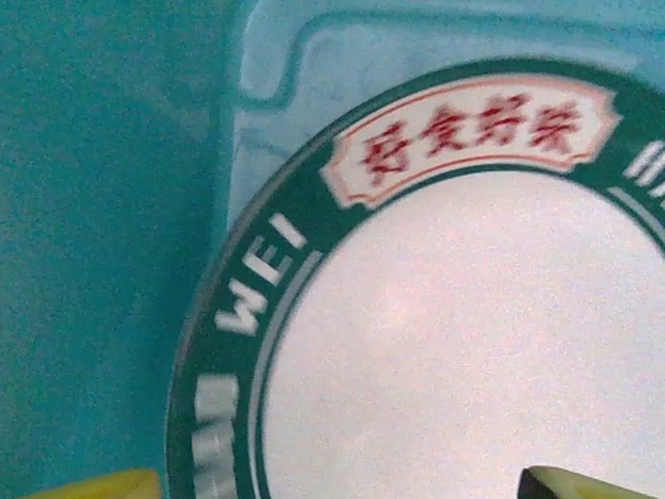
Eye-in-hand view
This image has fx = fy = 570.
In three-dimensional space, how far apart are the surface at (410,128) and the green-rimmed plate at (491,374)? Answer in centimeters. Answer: It's about 7.4 cm.
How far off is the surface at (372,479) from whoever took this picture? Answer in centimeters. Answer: Around 16.8 cm.
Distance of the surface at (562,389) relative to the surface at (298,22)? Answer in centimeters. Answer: The distance is about 13.0 cm.
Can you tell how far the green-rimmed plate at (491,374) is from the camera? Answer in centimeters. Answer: About 16.4 cm from the camera.
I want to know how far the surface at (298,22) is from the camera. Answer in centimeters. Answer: 16.7 cm, roughly.
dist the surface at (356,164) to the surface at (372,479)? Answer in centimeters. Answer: Just about 9.3 cm.
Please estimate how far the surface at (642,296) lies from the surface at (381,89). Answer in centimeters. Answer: Straight line: 9.3 cm.
